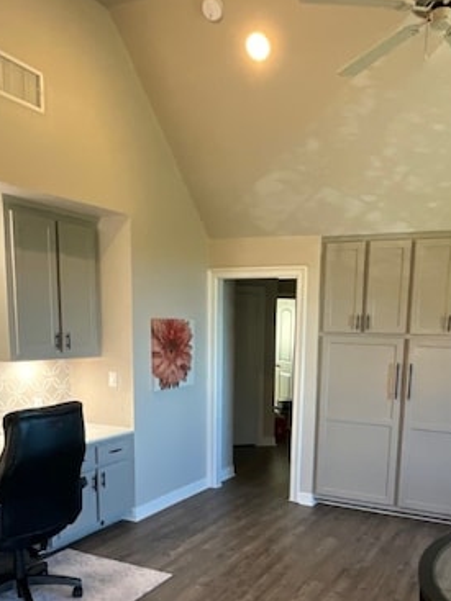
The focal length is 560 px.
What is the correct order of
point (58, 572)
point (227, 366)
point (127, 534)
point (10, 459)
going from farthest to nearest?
point (227, 366), point (127, 534), point (58, 572), point (10, 459)

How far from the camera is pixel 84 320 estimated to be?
4280 mm

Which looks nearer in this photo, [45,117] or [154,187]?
[45,117]

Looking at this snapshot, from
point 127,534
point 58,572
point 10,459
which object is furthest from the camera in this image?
point 127,534

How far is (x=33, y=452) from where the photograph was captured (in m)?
2.80

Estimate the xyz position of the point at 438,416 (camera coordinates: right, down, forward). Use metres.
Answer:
(1.73, 0.96, 4.36)

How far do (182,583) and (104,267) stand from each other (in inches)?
94.6

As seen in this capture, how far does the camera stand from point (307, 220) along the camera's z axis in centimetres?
485

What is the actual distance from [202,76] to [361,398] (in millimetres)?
2668

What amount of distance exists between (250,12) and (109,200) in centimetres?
145

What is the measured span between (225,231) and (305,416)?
1.79m

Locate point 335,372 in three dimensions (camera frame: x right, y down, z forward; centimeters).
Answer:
(96, 66, 482)

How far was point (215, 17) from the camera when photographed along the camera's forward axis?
12.2ft

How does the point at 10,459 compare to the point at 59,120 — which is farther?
the point at 59,120

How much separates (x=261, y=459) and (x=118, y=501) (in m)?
2.69

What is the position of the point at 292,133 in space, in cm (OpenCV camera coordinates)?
(48, -108, 420)

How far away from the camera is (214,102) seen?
427cm

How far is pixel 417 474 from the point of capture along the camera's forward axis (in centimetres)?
441

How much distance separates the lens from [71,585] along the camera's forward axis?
3098mm

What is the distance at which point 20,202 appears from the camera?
3866 millimetres

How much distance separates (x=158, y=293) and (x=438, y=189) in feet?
7.35

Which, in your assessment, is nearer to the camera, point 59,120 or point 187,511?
point 59,120

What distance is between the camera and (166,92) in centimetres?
442
